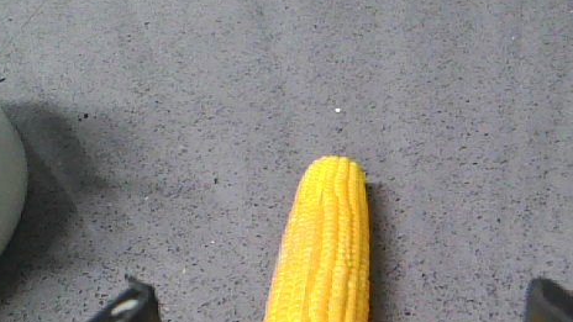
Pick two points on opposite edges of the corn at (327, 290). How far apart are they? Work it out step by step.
Physical size ~ 4.9 cm
Edge pixels: (271, 282), (368, 296)
Size in pixels = sqrt((368 - 271)**2 + (296 - 282)**2) = 98 px
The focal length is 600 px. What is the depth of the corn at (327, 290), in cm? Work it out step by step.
Depth = focal length * physical size / size in pixels = 600 * 4.9 / 98 = 30.0 cm
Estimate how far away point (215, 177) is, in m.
0.429
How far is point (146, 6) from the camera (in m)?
0.623
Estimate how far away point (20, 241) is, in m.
0.404
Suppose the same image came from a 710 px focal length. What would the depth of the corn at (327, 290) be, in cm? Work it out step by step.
Depth = focal length * physical size / size in pixels = 710 * 4.9 / 98 = 35.5 cm
